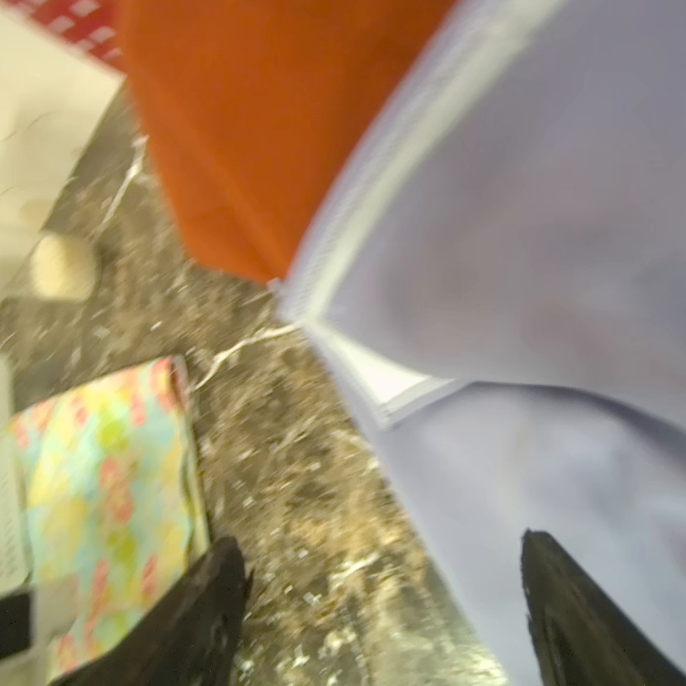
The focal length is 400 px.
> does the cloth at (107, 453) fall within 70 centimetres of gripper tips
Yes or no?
Yes
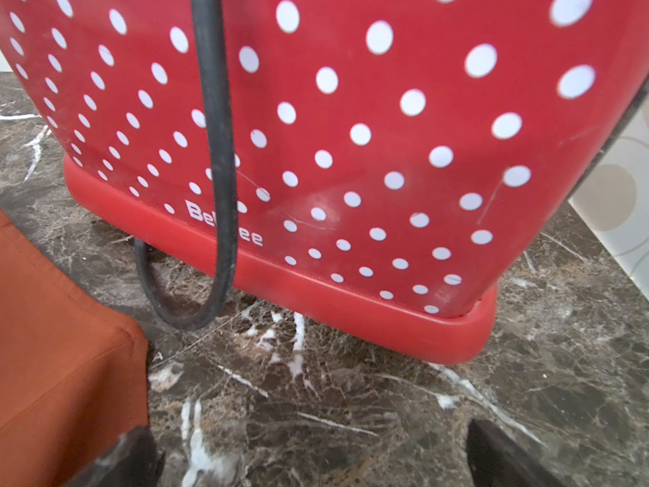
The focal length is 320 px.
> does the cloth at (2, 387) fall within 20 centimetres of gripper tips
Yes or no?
Yes
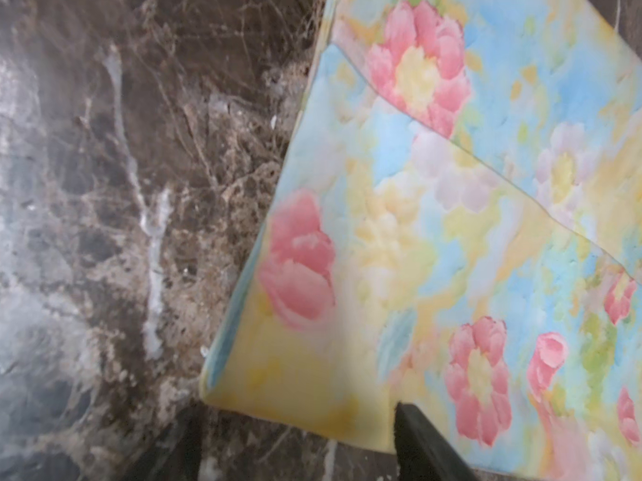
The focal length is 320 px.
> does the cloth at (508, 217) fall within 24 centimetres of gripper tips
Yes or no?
Yes
